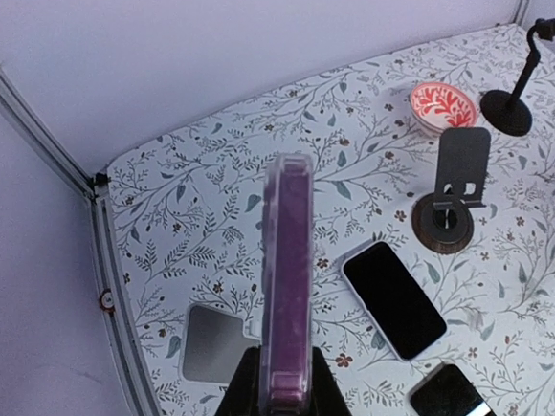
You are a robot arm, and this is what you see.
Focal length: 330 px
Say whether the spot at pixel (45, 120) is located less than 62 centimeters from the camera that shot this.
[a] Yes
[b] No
[a]
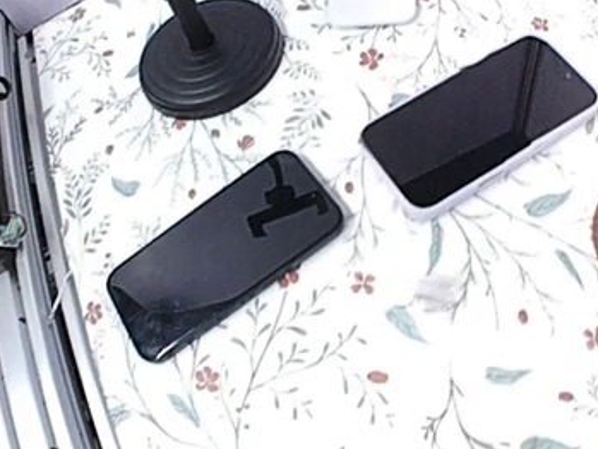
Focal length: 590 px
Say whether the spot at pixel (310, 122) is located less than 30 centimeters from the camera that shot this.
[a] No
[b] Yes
[a]
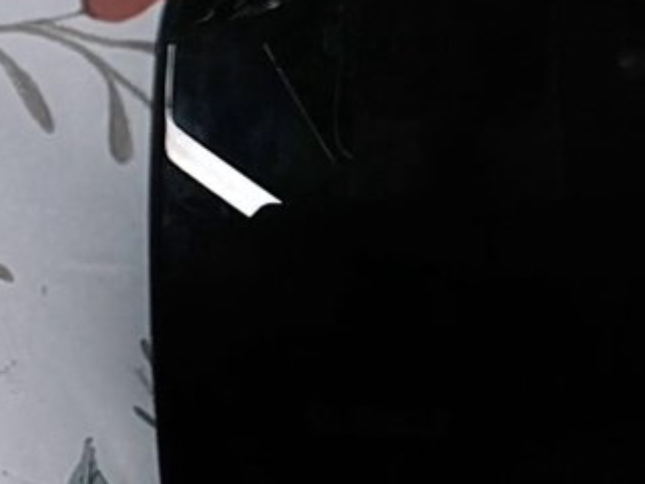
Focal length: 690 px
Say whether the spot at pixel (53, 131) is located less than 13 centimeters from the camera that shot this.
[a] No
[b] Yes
[b]
